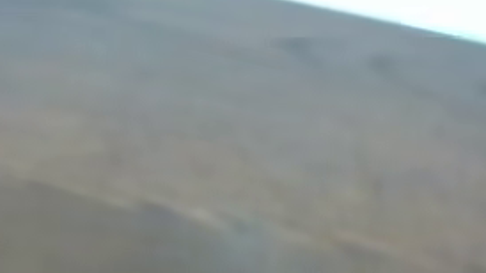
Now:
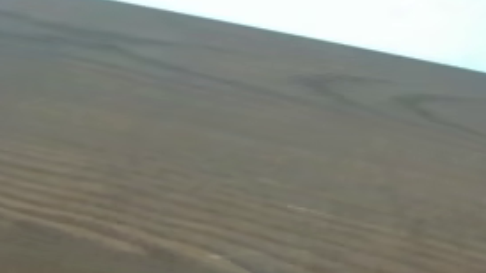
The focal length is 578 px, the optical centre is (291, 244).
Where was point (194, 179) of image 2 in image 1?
[180, 139]
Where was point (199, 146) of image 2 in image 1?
[184, 106]
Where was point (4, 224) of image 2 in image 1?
[14, 181]
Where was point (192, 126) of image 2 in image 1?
[177, 86]
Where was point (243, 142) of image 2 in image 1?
[225, 102]
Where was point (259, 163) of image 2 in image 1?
[239, 123]
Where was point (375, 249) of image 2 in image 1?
[339, 203]
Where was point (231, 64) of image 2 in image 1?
[213, 21]
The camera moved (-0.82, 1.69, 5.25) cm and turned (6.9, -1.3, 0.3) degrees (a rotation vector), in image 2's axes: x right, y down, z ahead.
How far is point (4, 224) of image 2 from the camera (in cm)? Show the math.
Match in image 1: (14, 181)
Lens distortion: small
With the camera's turn undone = (14, 181) rotated by (-6.9, 1.3, -0.3) degrees = (31, 253)
Parallax in y = 253 - 224 = 29 px
Pixels from centre = 253 - 244 = 9 px
Depth = (focal length · move down - pixels from centre · move ahead) / parallax = (578 · 1.69 - 9 · 5.25) / 29 = (976.82 - 47.25) / 29 = 929.57 / 29 = 32.1 cm
